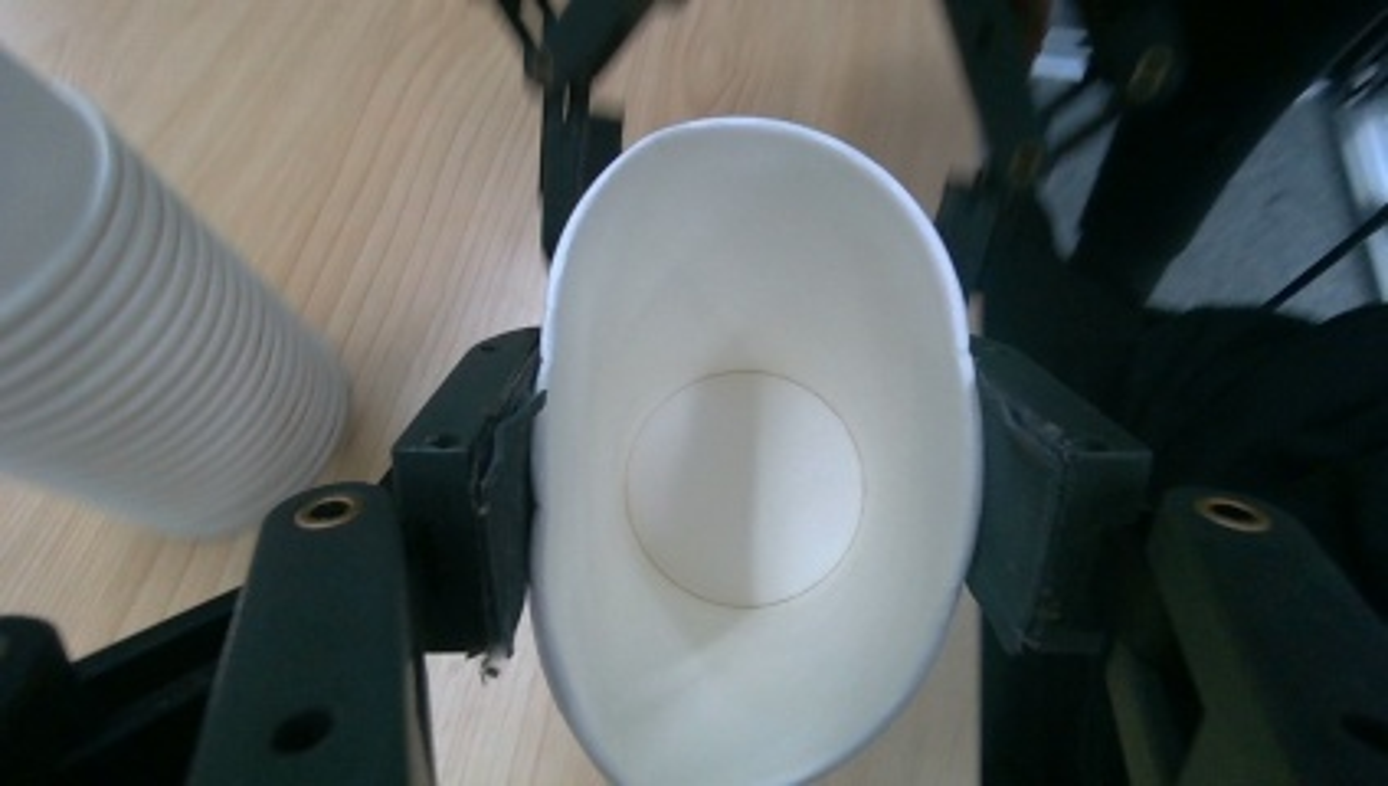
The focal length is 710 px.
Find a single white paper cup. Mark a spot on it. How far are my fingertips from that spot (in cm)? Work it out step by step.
Where the fingertips would meet: at (757, 405), depth ≈ 11.2 cm
Single white paper cup: at (754, 443), depth ≈ 13.9 cm
Forward = object depth - fingertip depth = 13.9 - 11.2 = 2.7 cm
Right of the fingertips ≈ 0.2 cm
Down from the fingertips ≈ 0.8 cm
Distance = sqrt(forward^2 + right^2 + down^2) = sqrt(2.7^2 + 0.2^2 + 0.8^2) = 2.8 cm
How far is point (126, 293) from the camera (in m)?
0.14
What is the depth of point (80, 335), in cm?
13.4
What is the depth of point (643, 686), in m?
0.10
